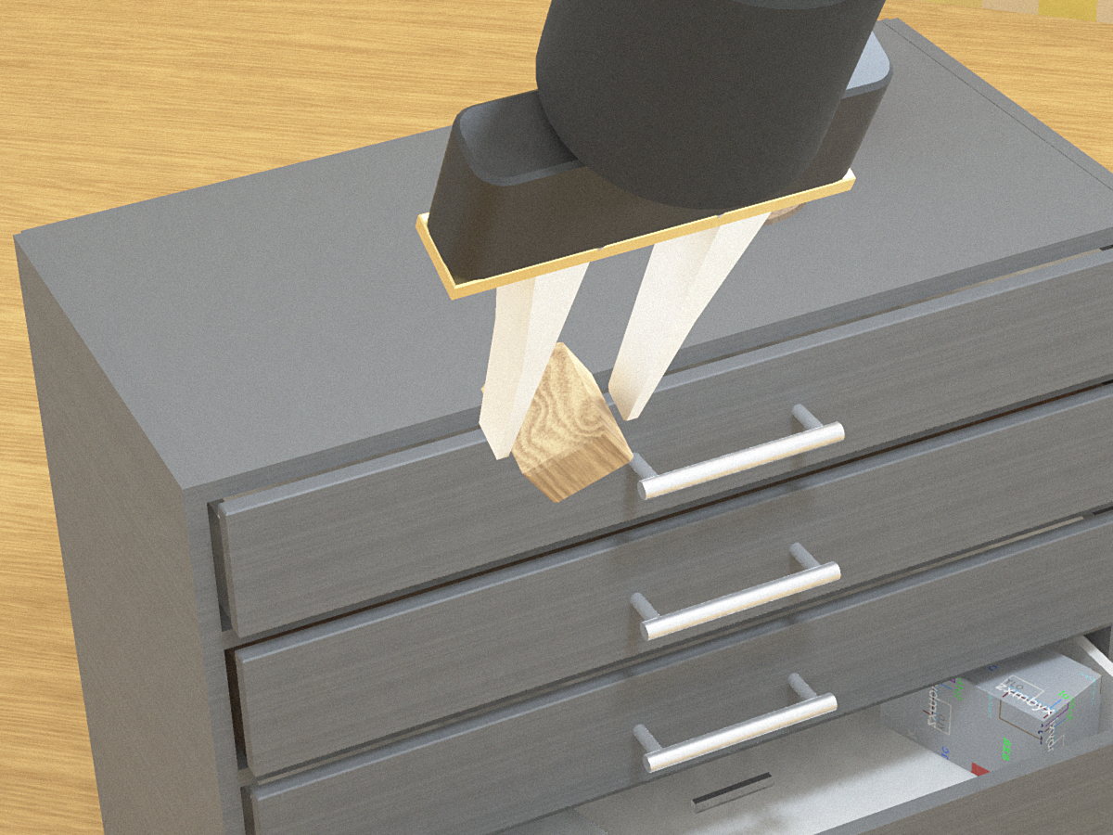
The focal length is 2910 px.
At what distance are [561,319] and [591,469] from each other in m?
0.084

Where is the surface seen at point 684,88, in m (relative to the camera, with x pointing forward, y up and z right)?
(0.640, 0.072, 0.028)

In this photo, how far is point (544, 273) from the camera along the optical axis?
2.363 feet

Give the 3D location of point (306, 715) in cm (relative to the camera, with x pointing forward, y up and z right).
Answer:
(160.4, -16.4, -13.8)

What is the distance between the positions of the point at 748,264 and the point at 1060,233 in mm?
186

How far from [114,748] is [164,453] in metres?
0.399

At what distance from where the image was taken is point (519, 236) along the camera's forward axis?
69.7cm

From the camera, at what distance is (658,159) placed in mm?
662

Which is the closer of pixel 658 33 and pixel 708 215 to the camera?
pixel 658 33

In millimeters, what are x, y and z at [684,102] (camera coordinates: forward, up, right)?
(644, 70, 28)

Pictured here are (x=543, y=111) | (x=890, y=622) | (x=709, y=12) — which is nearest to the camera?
(x=709, y=12)

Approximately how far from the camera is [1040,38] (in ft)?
9.978

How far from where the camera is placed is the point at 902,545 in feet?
5.723

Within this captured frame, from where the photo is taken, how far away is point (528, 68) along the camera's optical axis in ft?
9.909

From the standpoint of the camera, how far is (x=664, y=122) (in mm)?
651

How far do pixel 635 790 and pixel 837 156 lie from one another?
119.2cm

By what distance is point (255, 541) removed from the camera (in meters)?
1.530

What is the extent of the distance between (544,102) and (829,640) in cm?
110.8

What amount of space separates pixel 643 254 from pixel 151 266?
0.288 metres

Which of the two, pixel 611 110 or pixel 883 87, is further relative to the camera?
pixel 883 87

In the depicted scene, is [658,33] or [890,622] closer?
[658,33]

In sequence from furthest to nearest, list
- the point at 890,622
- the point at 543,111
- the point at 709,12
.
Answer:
the point at 890,622 > the point at 543,111 > the point at 709,12

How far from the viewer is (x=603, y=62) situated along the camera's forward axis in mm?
649
